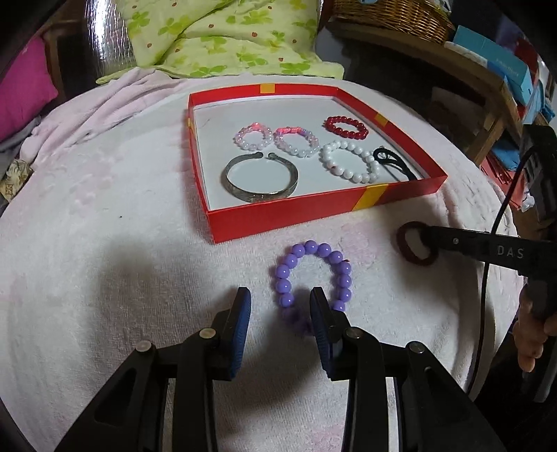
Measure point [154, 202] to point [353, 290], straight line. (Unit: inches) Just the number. 7.0
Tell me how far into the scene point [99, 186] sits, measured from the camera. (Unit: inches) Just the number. 6.8
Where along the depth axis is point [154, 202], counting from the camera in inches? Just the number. 6.6
